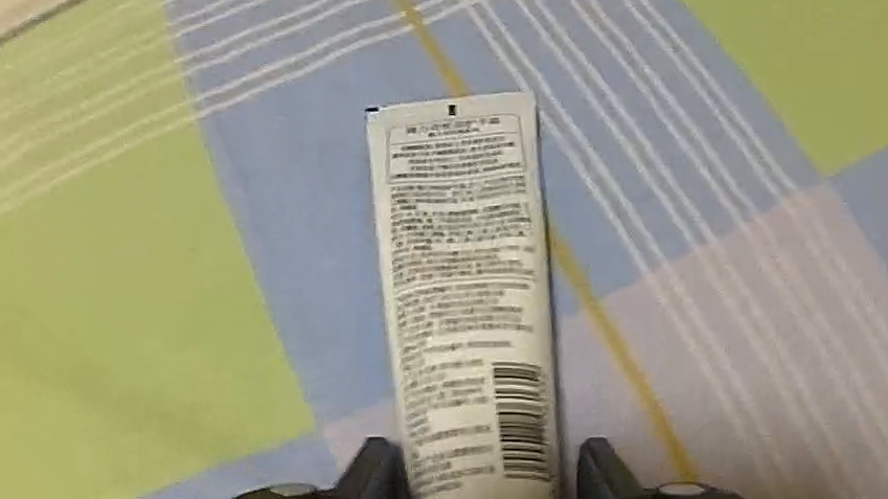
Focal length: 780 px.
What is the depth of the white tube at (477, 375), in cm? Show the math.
Real span ≈ 3.3 cm
Edge pixels: (395, 383), (555, 369)
Span in the image = √((555 − 395)² + (383 − 369)²) = 161 px
Depth = focal length × real span ÷ span in the image = 780 × 3.3 ÷ 161 = 16.0 cm
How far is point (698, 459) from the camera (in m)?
0.160
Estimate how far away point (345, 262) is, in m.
0.177
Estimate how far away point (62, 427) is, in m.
0.153
